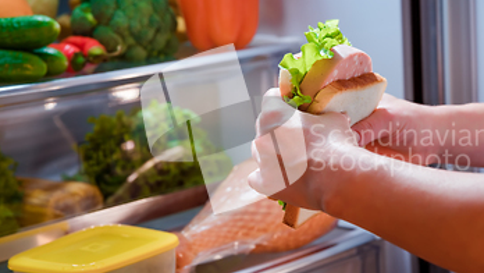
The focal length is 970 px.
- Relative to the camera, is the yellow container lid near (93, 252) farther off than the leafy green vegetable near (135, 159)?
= No.
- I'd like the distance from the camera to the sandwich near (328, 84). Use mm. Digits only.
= 795
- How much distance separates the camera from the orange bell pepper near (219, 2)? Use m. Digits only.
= 1.14
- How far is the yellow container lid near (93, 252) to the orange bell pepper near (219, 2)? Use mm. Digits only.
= 344
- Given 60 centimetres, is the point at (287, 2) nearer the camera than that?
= No.
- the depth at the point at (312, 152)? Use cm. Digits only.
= 72
